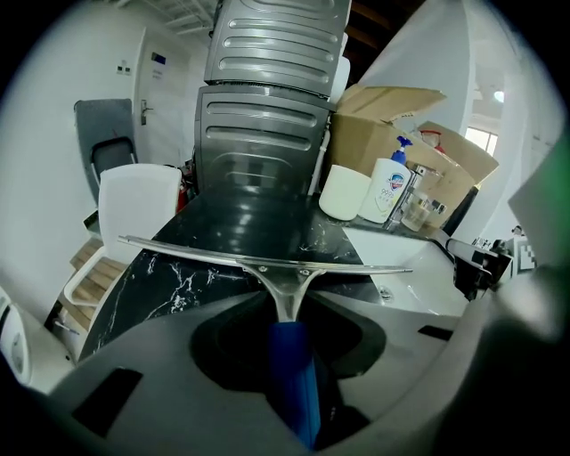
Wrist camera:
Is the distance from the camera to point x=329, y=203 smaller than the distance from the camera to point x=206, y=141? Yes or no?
Yes
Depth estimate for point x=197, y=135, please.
17.0 inches
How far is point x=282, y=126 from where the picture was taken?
17.4 inches
